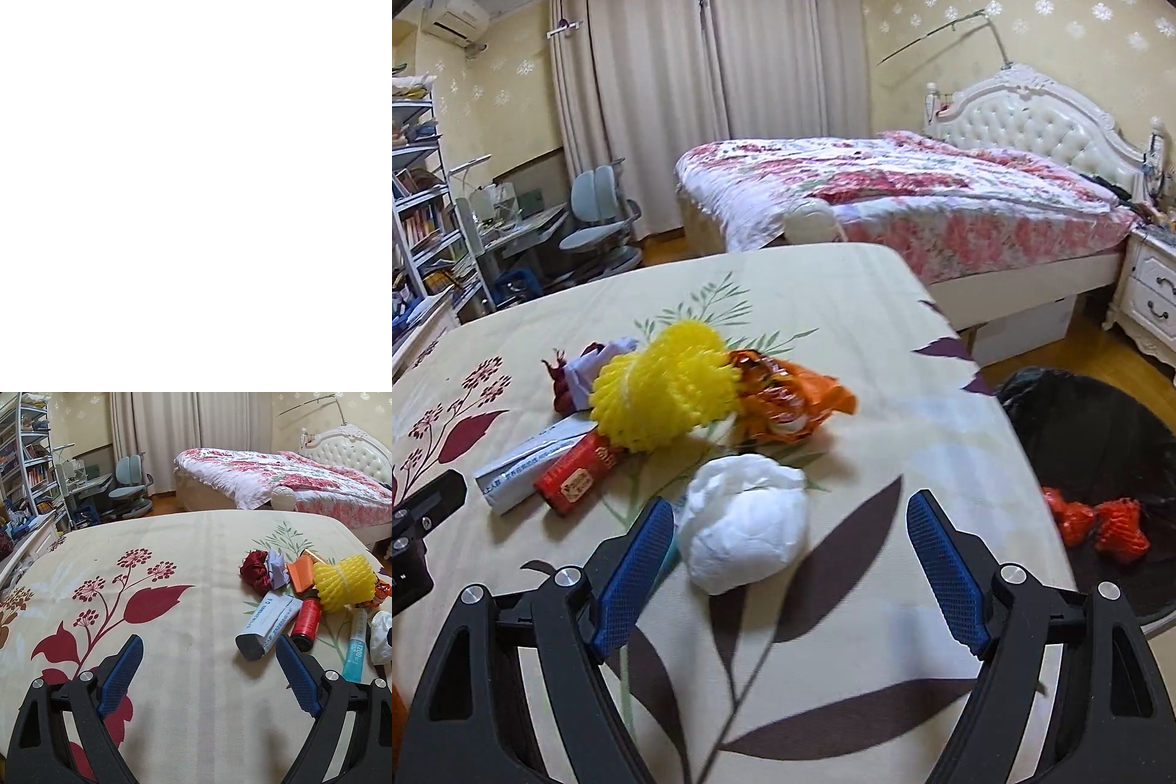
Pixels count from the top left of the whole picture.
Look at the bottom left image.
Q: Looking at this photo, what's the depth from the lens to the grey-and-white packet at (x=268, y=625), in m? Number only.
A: 0.142
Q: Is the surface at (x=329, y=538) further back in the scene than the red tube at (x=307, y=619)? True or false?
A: true
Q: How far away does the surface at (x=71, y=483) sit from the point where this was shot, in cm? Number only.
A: 151.4
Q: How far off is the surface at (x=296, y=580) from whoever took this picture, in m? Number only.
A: 0.198
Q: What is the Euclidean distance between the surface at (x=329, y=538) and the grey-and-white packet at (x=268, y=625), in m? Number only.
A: 0.270
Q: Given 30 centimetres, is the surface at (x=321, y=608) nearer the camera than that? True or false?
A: true
